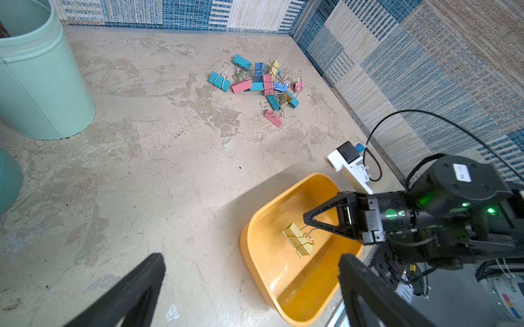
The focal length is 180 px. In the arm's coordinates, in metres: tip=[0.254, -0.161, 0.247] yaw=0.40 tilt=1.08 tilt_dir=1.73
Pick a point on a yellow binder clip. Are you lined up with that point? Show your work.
Yellow binder clip: at (298, 242)
Going straight down, the gripper lands at: (192, 274)
Error right in the image ≈ 0.169 m
Error up in the image ≈ 0.046 m
Image right, in the arm's axes = (cos(yaw), sin(yaw)) = (cos(0.40), sin(0.40)) = (0.921, 0.389)
Image up, in the arm's axes = (-sin(yaw), cos(yaw)) = (-0.389, 0.921)
Move = error right × image right + error up × image up = 0.169 × (0.921, 0.389) + 0.046 × (-0.389, 0.921) = (0.138, 0.108) m
New position = tip + move = (0.254, -0.161) + (0.138, 0.108) = (0.392, -0.053) m
Distance to move = √(0.138² + 0.108²) = 0.175 m
Lined up (within 0.02 m)? 0.175 ≥ 0.02, so no
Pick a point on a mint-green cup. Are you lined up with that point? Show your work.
Mint-green cup: at (37, 79)
Going straight down, the gripper lands at: (192, 274)
Error right in the image ≈ -0.214 m
Error up in the image ≈ 0.175 m
Image right, in the arm's axes = (cos(yaw), sin(yaw)) = (cos(0.40), sin(0.40)) = (0.921, 0.389)
Image up, in the arm's axes = (-sin(yaw), cos(yaw)) = (-0.389, 0.921)
Move = error right × image right + error up × image up = -0.214 × (0.921, 0.389) + 0.175 × (-0.389, 0.921) = (-0.265, 0.078) m
New position = tip + move = (0.254, -0.161) + (-0.265, 0.078) = (-0.011, -0.083) m
Distance to move = √((-0.265)² + 0.078²) = 0.276 m
Lined up (within 0.02 m)? 0.276 ≥ 0.02, so no
